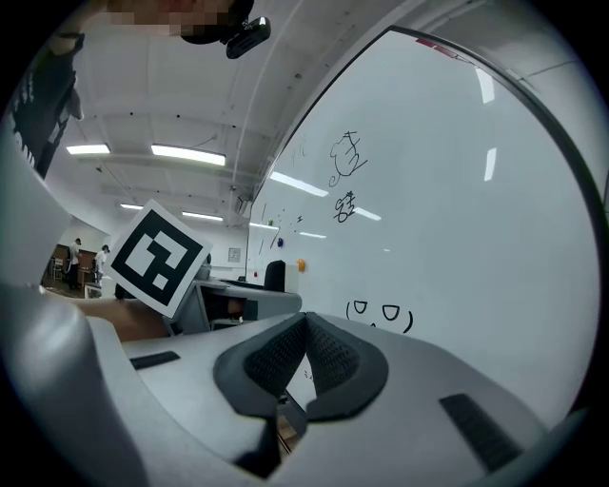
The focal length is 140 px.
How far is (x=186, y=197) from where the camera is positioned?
3334 mm

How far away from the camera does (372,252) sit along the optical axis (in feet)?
0.562

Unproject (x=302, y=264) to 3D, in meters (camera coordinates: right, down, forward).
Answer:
(-0.008, 0.049, 0.304)

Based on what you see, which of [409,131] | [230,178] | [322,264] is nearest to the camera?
[409,131]

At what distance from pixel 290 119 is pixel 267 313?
2.714 m

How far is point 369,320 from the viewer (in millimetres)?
158

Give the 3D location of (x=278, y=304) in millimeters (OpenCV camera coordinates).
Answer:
(-29, 65, 141)

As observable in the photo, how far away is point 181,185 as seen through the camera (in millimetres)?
2872

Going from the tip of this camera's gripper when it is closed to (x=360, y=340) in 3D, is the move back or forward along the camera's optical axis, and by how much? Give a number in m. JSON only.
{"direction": "back", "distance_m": 0.038}

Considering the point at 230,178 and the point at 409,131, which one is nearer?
the point at 409,131

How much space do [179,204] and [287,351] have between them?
17.611 feet

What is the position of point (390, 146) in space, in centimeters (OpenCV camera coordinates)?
(11.4, -12.9, 15.5)

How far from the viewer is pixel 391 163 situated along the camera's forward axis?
15.5cm

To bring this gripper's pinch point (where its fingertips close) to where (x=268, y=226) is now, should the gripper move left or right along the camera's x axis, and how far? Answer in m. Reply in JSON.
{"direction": "left", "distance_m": 0.145}

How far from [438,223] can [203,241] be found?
207 millimetres

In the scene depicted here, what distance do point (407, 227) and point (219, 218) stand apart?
5.198 metres

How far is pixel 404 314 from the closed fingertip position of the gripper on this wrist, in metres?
0.114

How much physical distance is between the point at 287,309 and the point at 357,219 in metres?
0.151

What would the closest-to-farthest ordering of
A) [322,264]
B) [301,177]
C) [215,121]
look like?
[322,264] < [301,177] < [215,121]

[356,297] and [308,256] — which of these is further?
[308,256]

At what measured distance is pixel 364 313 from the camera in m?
0.166

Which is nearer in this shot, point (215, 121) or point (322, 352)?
point (322, 352)

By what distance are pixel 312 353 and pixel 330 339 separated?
1.22 inches

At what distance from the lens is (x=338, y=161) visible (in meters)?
0.247

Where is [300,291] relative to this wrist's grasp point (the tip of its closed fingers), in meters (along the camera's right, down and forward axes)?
(-0.006, 0.057, 0.202)

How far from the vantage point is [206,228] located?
454.2 cm

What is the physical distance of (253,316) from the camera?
12.0cm
